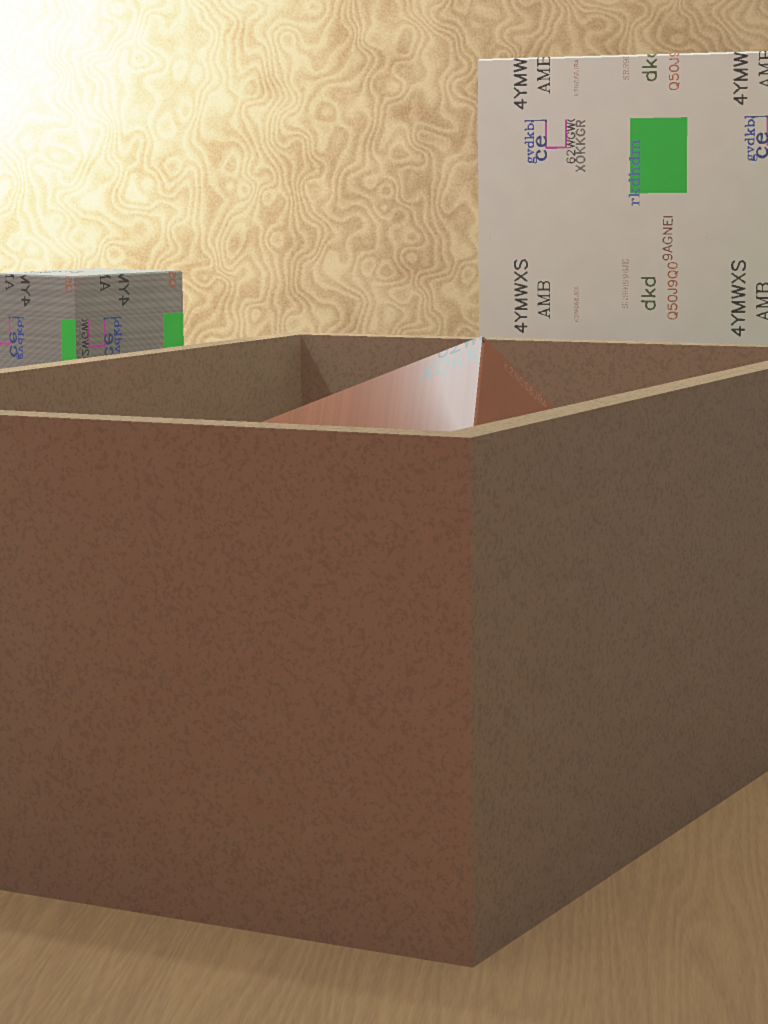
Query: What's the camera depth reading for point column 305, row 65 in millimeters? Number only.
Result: 1645
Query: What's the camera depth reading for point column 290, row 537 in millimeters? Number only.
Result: 779
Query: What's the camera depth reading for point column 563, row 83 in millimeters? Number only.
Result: 1224
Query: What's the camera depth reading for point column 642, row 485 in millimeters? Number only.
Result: 869
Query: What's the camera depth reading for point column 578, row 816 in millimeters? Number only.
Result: 835
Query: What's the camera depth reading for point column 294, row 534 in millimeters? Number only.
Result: 778
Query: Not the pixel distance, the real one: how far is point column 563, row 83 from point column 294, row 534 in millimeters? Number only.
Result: 514
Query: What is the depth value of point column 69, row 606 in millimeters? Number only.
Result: 824
